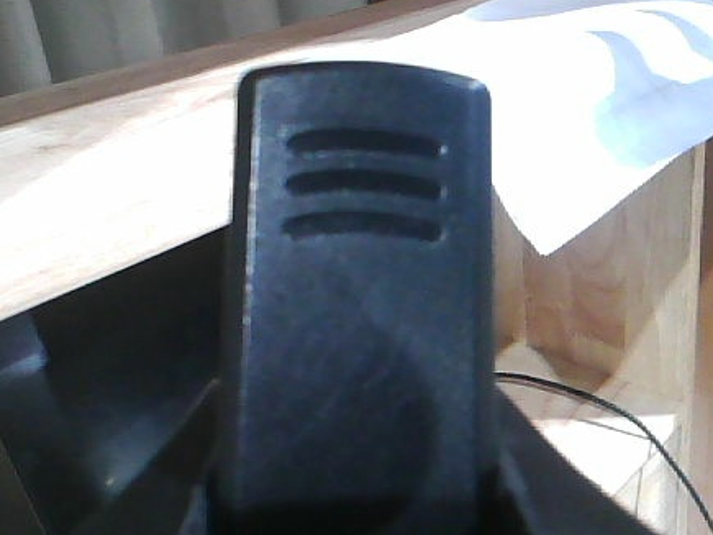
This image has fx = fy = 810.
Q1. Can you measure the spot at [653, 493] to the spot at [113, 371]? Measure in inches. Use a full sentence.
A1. The spot at [653, 493] and the spot at [113, 371] are 17.5 inches apart.

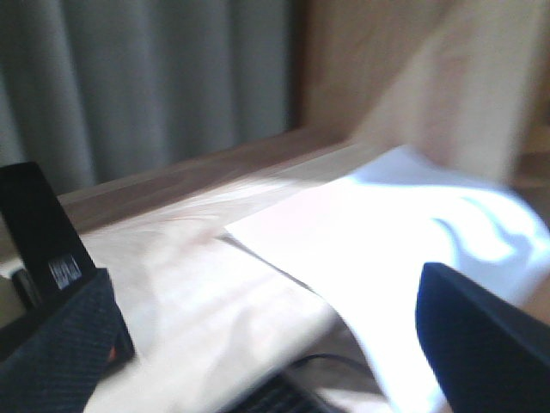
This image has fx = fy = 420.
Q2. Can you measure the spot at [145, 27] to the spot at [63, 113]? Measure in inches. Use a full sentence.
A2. The spot at [145, 27] and the spot at [63, 113] are 5.9 inches apart.

